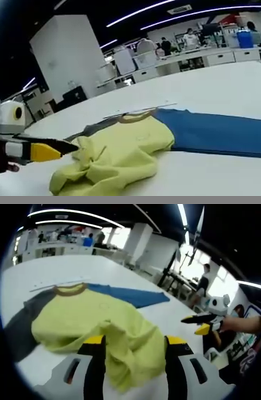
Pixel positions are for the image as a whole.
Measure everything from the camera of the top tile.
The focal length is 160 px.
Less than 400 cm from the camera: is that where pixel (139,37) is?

Nope

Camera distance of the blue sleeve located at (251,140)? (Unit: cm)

19.6

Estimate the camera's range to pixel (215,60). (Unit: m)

1.962

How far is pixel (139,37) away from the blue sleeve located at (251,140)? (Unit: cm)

637.2

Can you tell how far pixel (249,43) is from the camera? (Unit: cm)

176.7

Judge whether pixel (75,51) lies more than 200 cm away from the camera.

Yep

